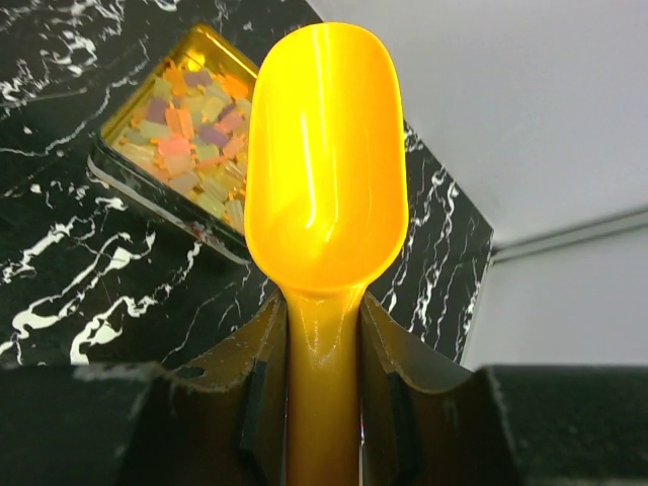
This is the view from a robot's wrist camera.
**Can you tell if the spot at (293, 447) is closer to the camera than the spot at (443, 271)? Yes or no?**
yes

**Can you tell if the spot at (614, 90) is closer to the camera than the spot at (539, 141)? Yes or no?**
yes

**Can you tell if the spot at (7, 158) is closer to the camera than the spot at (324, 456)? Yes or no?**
no

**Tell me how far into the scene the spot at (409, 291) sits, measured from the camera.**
About 0.536 m from the camera.

